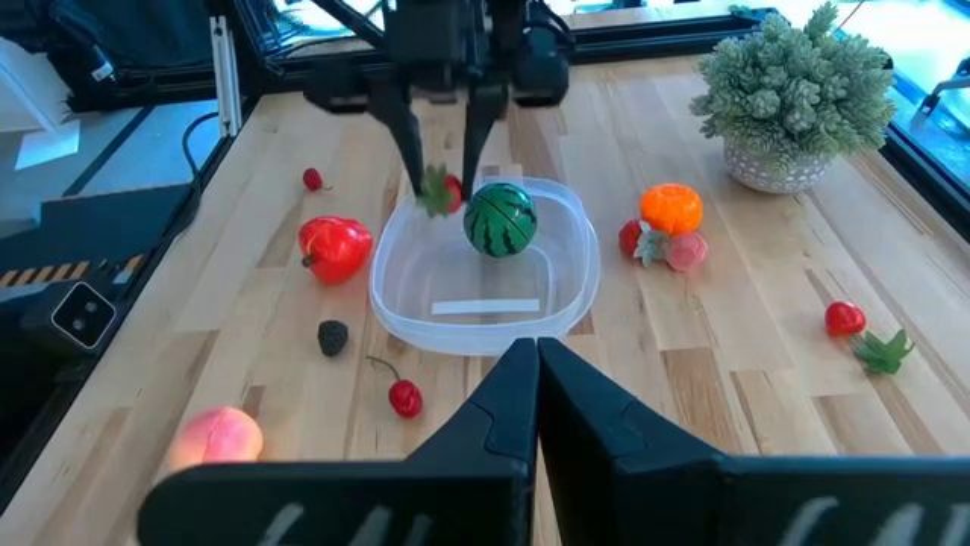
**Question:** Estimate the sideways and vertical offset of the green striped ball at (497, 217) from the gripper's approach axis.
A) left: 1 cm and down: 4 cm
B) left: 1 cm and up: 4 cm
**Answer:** A

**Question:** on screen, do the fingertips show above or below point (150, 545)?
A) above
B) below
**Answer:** A

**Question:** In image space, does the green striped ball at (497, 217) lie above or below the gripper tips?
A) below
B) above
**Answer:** B

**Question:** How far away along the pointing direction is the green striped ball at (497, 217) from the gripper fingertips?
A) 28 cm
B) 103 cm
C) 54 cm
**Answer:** A

